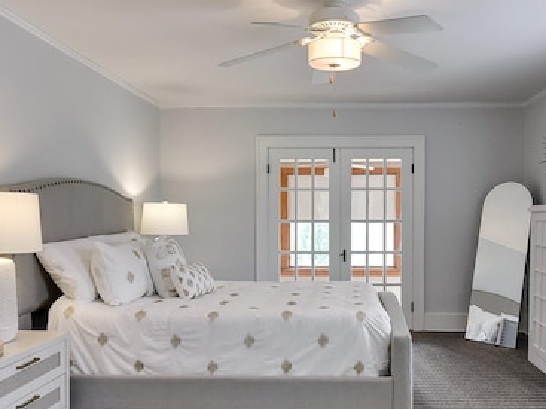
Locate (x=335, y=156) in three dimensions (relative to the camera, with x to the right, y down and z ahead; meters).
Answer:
(0.69, -0.51, 5.43)

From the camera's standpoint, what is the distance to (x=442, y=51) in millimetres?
3576

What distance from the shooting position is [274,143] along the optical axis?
5491 mm

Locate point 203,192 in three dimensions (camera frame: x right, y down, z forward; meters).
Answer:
(-0.73, -0.12, 5.59)

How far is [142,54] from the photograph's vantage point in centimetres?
388

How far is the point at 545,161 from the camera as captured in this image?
434 centimetres

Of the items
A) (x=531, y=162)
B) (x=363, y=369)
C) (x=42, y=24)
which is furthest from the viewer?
(x=531, y=162)

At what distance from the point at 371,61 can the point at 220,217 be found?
8.15 feet

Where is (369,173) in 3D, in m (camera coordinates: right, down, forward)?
(1.06, -0.34, 5.40)

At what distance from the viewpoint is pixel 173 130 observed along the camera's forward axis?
18.4 feet

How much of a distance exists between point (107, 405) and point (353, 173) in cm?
340

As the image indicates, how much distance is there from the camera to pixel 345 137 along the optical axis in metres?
5.40

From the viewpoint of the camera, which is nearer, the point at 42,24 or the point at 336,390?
the point at 336,390

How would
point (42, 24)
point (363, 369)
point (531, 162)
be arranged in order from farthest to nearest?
point (531, 162)
point (42, 24)
point (363, 369)

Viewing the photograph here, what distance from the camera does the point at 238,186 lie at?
555 centimetres

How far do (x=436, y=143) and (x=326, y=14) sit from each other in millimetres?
3093

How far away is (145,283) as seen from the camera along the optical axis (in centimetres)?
342

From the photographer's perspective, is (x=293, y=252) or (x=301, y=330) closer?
(x=301, y=330)

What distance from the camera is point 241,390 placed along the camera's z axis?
285 cm

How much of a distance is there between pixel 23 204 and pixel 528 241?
4.23 metres

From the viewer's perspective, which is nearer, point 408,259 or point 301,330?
point 301,330

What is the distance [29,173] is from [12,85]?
20.7 inches

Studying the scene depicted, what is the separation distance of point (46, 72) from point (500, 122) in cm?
426
